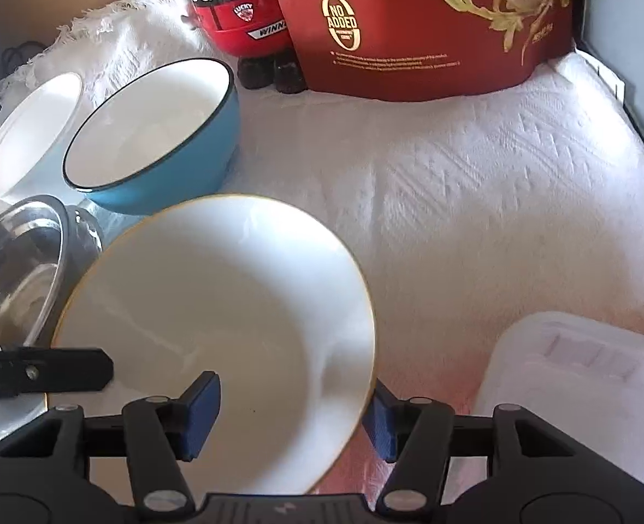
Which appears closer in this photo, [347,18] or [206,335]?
[206,335]

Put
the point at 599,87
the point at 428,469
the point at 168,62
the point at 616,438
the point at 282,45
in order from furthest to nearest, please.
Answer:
the point at 168,62 > the point at 282,45 > the point at 599,87 > the point at 616,438 > the point at 428,469

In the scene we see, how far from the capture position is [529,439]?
0.073 meters

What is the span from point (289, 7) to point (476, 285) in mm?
238

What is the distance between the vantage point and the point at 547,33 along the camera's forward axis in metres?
0.263

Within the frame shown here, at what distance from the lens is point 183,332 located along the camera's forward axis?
0.563 feet

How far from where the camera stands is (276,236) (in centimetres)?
15.7

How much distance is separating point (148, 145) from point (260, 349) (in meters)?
0.218

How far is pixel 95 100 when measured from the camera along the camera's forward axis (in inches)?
15.13

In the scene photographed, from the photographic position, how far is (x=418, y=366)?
0.196 m

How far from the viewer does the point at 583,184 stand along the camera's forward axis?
226mm

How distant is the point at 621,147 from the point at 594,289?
0.119 meters

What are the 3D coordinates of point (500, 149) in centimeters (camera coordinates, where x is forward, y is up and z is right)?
(25.7, 7.9, 12.4)

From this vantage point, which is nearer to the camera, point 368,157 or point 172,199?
point 172,199

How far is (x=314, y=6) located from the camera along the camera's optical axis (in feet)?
0.840

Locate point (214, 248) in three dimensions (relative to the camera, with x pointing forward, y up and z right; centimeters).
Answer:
(17.0, 0.6, -4.5)

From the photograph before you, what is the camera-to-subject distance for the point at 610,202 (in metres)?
0.210

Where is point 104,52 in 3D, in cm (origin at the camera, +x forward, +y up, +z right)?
(38.6, 25.4, -25.0)

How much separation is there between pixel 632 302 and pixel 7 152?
53.1cm

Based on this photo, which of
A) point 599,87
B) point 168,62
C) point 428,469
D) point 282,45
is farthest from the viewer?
point 168,62

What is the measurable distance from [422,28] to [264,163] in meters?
0.155

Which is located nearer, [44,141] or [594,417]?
[594,417]

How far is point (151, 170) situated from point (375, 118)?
17.2 cm
